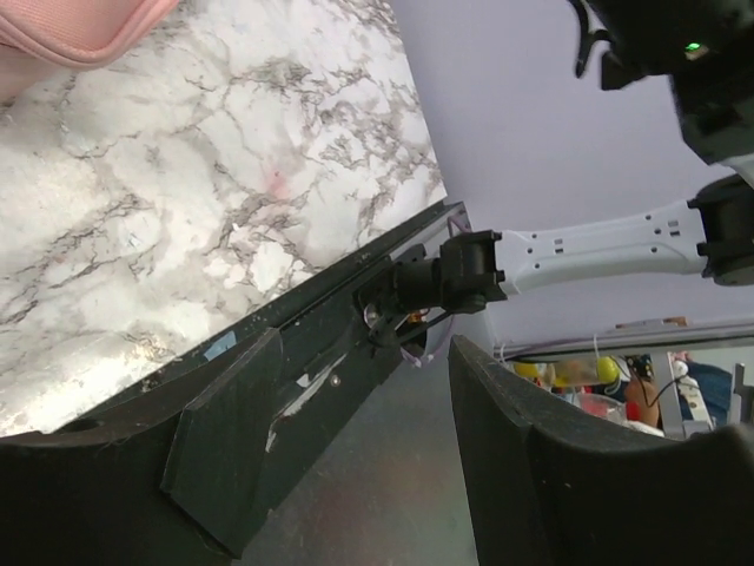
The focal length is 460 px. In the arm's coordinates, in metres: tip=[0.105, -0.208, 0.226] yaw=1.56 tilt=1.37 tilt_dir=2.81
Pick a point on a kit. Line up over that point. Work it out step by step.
Kit: pixel (71, 28)
Spot straight below the gripper: (55, 386)
Error right in the image ≈ -0.066 m, after correcting for the viewing angle (in raw pixels, the point is right of the landing spot)
Error up in the image ≈ 0.141 m
Image right, in the arm's axes = (cos(yaw), sin(yaw)) = (cos(1.56), sin(1.56)) = (0.011, 1.000)
Image up, in the arm's axes = (-sin(yaw), cos(yaw)) = (-1.000, 0.011)
Move = error right × image right + error up × image up = -0.066 × (0.011, 1.000) + 0.141 × (-1.000, 0.011) = (-0.142, -0.064) m
Target = tip + move = (0.105, -0.208) + (-0.142, -0.064) = (-0.037, -0.272) m
Distance to move = √((-0.142)² + (-0.064)²) = 0.156 m
Already lined up (within 0.02 m)? 0.156 ≥ 0.02, so no
